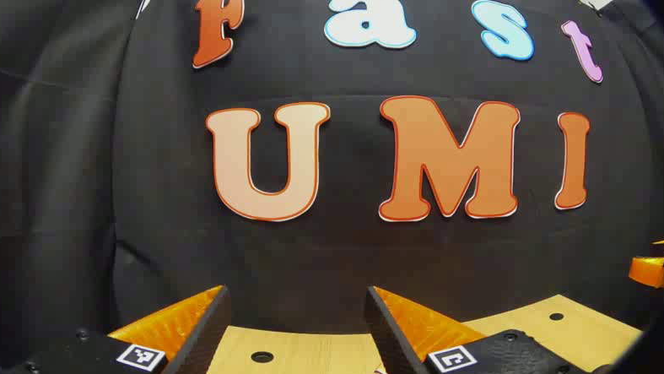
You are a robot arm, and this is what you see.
Distance, the surface at (x=300, y=297) to the surface at (x=94, y=279) in mm? Number only.
582
Can you tell me which is farther away, the surface at (x=129, y=92) or the surface at (x=154, y=318)?
surface at (x=129, y=92)
Which one is closer up, the surface at (x=492, y=114) or the surface at (x=300, y=297)?
surface at (x=492, y=114)
The surface at (x=94, y=279) closer than 220 millimeters to the lens? Answer yes or no.
no
the depth at the surface at (x=78, y=264) in mm? Number only.
429
